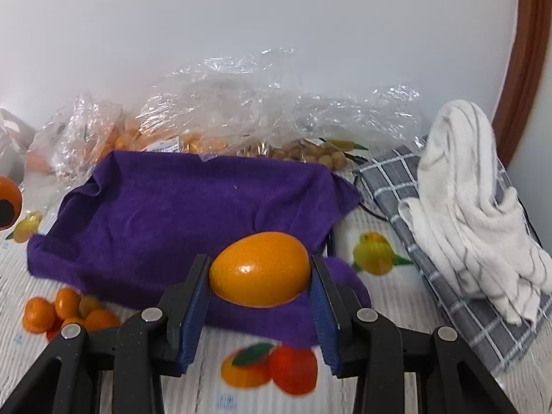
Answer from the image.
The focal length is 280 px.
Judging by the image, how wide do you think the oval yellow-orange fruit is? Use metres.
About 0.041 m.

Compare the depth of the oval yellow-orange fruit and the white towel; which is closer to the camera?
The oval yellow-orange fruit.

